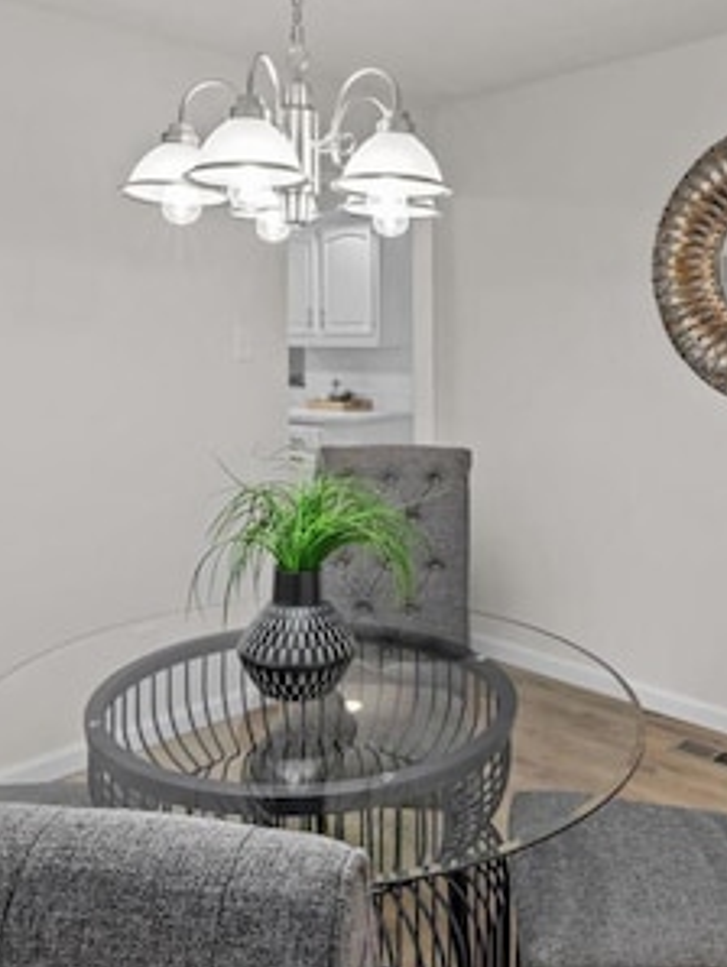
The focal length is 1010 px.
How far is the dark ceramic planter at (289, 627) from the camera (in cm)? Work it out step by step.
Endpoints: (296, 571), (296, 702)
True size: about 22.9 cm
Size in pixels = 702 - 571 = 131 px
Distance = focal length * true size / size in pixels = 1010 * 22.9 / 131 = 176.6 cm
